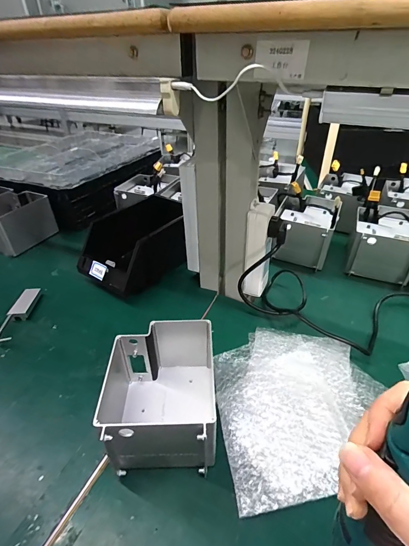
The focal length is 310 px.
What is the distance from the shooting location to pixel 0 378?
0.484 metres

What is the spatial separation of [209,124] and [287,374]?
385 millimetres

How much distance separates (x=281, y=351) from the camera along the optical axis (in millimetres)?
496

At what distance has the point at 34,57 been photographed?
0.658 metres

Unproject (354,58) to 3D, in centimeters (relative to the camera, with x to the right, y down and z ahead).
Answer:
(13.1, -18.6, 26.9)

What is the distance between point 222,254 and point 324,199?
1.179 ft

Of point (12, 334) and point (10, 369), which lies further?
point (12, 334)

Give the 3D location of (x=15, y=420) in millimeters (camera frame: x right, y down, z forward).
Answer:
(-261, 204, 432)

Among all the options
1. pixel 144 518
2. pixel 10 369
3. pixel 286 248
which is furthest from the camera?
pixel 286 248

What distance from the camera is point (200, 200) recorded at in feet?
1.763

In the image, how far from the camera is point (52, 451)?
1.310 feet

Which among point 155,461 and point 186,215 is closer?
point 155,461

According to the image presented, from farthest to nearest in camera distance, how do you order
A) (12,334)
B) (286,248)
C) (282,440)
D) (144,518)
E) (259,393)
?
(286,248)
(12,334)
(259,393)
(282,440)
(144,518)

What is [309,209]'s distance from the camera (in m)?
0.748

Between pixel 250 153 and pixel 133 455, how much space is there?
16.59 inches

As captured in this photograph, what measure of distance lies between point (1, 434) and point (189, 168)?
18.32 inches

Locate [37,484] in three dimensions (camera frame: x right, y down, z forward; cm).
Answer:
(-19.8, 25.0, 36.9)

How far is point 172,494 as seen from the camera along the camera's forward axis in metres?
0.357

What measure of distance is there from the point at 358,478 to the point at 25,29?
1.682 feet

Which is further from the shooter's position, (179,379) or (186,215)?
(186,215)

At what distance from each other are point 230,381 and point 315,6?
1.385 ft

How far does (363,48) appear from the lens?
264 millimetres

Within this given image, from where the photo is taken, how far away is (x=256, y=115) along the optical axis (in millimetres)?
423
